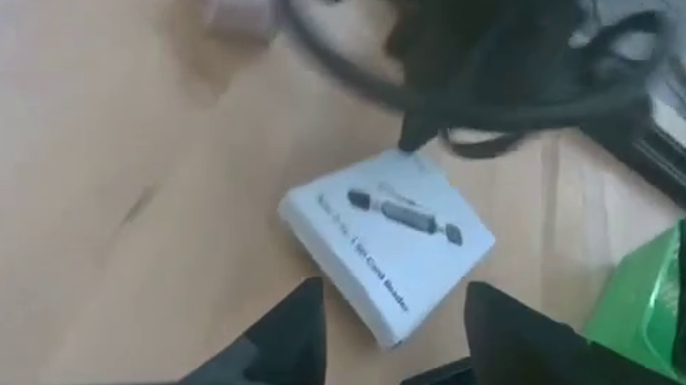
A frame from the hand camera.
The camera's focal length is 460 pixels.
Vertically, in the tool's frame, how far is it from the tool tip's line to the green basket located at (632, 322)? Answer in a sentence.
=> The vertical component of the green basket's offset from the gripper axis, in the wrist image, is 8.7 centimeters down.
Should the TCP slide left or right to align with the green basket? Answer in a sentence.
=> Aligning the TCP with the green basket requires a shift to the right.
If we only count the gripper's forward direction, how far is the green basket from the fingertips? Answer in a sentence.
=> Only counting the approach direction, the green basket is forward of the fingertip plane by 13.7 centimeters.
